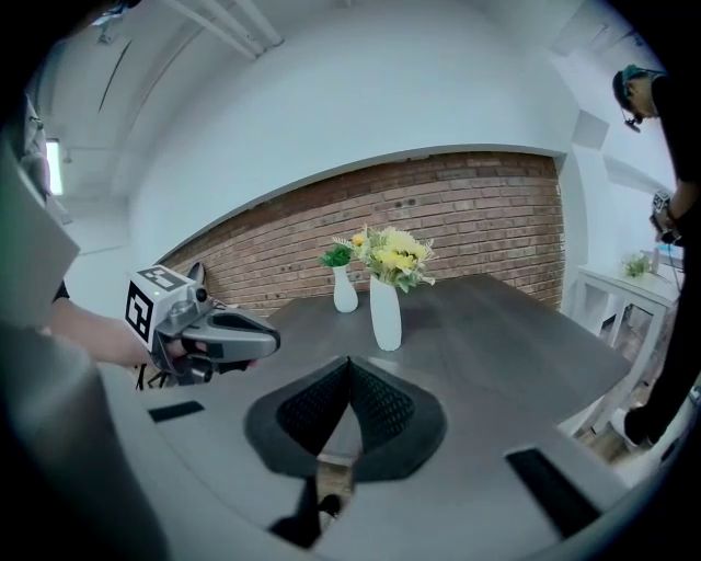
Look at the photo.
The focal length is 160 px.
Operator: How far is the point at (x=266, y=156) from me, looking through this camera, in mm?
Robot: around 771 mm
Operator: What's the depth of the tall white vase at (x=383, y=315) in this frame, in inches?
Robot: around 15.6 in
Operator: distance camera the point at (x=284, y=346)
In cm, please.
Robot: around 52.2 cm
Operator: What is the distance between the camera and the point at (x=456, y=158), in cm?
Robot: around 68.5 cm
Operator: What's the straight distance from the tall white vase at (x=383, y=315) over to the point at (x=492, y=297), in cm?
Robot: around 49.1 cm
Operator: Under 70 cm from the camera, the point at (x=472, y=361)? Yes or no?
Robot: yes
